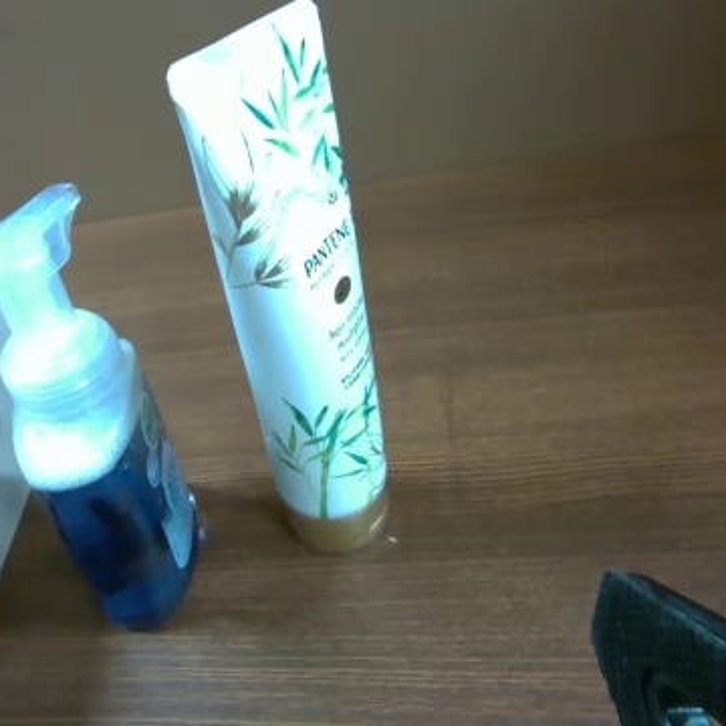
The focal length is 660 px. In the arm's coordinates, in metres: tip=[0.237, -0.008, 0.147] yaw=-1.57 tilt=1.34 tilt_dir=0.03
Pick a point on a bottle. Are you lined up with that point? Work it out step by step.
Bottle: pixel (91, 442)
Where the gripper would land if lowered vertically: below the picture
Gap right in the picture ≈ -0.080 m
Gap up in the picture ≈ 0.104 m
Picture right, in the arm's axes = (cos(yaw), sin(yaw)) = (cos(-1.57), sin(-1.57)) = (0.001, -1.000)
Picture up, in the arm's axes = (-sin(yaw), cos(yaw)) = (1.000, 0.001)
Move = gap right × picture right + gap up × picture up = -0.080 × (0.001, -1.000) + 0.104 × (1.000, 0.001) = (0.104, 0.080) m
New position = tip + move = (0.237, -0.008) + (0.104, 0.080) = (0.341, 0.072) m
Distance to move = √(0.104² + 0.080²) = 0.131 m
Lined up (within 0.02 m)? 0.131 ≥ 0.02, so no
